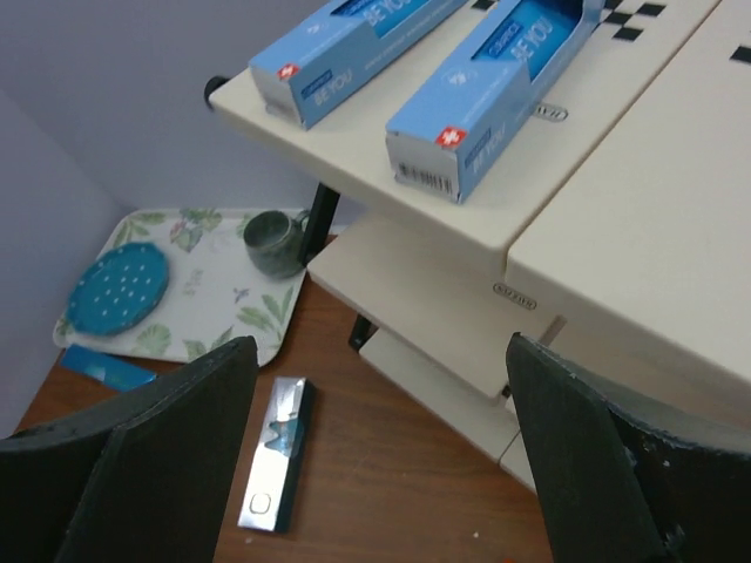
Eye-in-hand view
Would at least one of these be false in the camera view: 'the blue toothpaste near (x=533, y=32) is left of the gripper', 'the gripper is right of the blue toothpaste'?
Yes

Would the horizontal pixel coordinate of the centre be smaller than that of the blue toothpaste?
Yes

